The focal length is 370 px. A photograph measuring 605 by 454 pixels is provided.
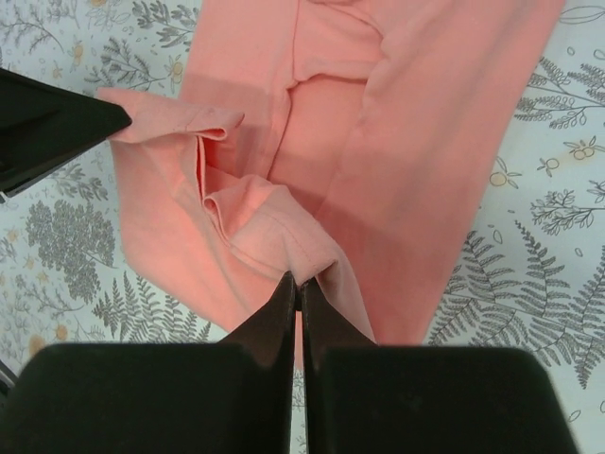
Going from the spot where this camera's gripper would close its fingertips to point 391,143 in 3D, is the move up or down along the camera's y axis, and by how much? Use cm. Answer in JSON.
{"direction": "up", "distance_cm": 7.3}

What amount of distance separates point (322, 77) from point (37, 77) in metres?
0.345

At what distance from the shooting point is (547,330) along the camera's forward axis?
207 mm

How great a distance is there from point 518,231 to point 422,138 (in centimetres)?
7.7

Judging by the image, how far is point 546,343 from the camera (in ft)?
0.682

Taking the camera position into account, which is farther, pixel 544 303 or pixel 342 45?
pixel 342 45

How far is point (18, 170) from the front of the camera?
0.181 m

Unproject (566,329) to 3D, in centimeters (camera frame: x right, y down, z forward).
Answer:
(14.6, 5.4, 20.3)

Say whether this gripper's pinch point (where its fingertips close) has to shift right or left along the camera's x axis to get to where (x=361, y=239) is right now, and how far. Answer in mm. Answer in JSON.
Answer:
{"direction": "right", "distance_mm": 40}

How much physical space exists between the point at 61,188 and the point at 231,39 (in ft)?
0.826

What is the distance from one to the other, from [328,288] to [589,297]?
0.151 m

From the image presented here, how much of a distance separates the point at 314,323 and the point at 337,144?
18.4 cm

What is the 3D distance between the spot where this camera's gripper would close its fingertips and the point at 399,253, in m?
0.107

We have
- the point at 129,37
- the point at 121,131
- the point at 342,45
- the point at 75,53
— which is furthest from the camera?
the point at 75,53

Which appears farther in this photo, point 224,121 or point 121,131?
point 121,131

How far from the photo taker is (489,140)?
0.214 meters

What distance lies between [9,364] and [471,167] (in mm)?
568

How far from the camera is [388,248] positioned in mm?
238

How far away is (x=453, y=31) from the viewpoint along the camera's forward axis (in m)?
0.203

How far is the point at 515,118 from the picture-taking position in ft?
0.682

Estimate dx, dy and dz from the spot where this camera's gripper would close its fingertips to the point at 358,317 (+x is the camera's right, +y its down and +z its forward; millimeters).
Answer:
(26, 19, 16)

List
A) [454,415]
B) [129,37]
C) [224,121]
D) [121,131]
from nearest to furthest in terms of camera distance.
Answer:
[454,415] → [224,121] → [121,131] → [129,37]

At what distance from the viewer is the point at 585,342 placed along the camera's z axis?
0.200m

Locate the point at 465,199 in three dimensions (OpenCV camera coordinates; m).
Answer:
(0.097, -0.019, 0.221)

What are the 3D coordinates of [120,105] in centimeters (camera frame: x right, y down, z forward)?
(-10.9, -7.5, 22.0)

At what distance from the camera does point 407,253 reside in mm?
234
